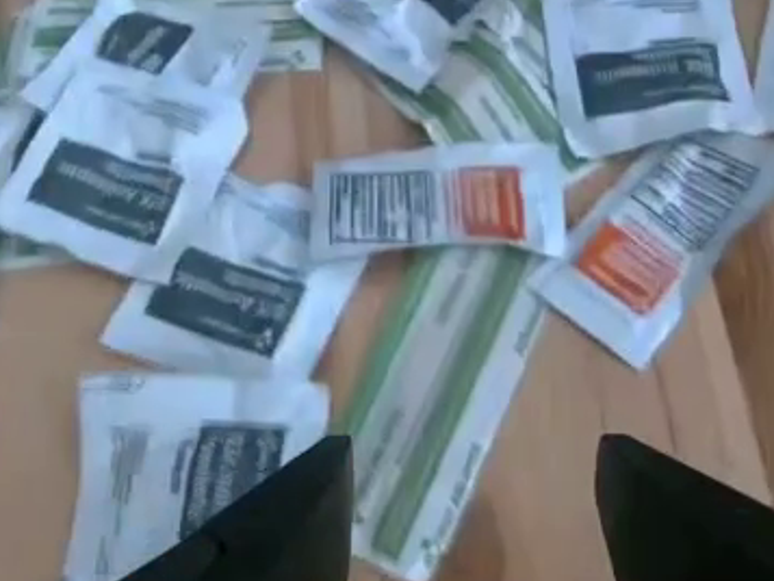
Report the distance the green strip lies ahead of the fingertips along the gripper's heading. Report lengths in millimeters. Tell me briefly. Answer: Approximately 46 millimeters.
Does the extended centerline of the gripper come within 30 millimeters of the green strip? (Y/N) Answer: Y.
